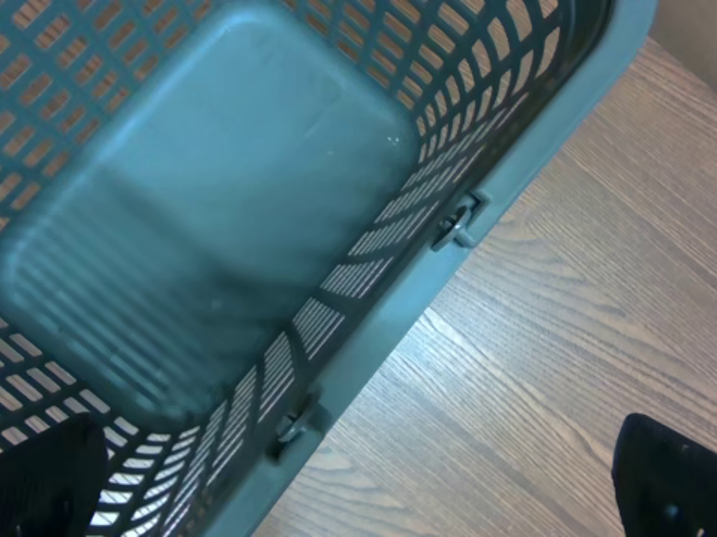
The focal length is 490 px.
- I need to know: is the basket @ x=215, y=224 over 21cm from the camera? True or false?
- True
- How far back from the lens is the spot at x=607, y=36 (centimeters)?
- 18.7cm
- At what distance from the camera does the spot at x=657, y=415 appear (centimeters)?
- 48.7cm
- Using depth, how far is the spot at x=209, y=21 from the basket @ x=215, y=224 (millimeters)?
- 183mm
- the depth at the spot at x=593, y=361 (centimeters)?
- 48.4cm
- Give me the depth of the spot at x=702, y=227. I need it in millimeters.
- 507mm
